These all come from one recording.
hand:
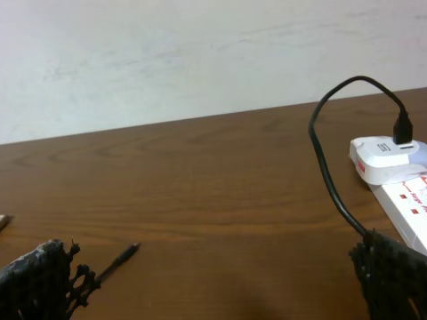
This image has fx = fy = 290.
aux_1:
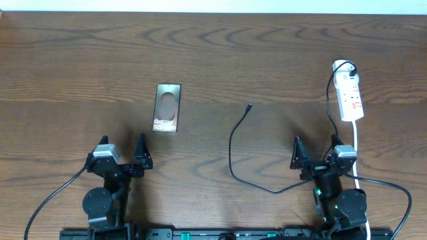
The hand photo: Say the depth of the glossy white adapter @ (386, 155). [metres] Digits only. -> 0.308
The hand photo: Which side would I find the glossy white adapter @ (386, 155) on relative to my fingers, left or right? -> right
